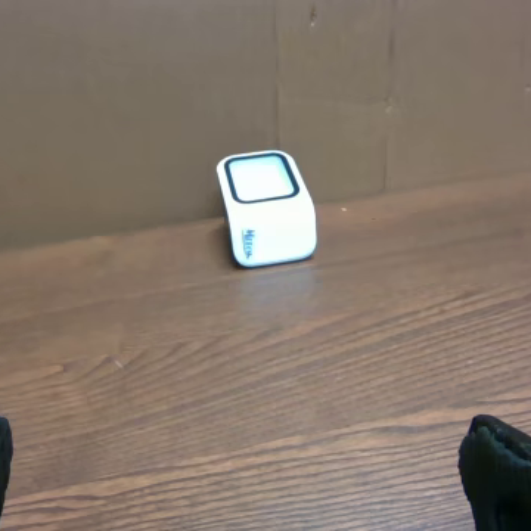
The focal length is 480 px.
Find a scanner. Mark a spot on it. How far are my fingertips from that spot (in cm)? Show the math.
Where the fingertips would meet: at (225, 436), depth ≈ 9.5 cm
Scanner: at (269, 208), depth ≈ 49.0 cm
Ahead = object depth - fingertip depth = 49.0 - 9.5 = 39.5 cm
Right of the fingertips ≈ 4.1 cm
Down from the fingertips ≈ -9.4 cm
Total distance = sqrt(ahead^2 + right^2 + down^2) = sqrt(39.5^2 + 4.1^2 + (-9.4)^2) = 40.8 cm
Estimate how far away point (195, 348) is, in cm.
40.0
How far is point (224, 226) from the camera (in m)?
0.609
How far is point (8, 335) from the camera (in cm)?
44.2
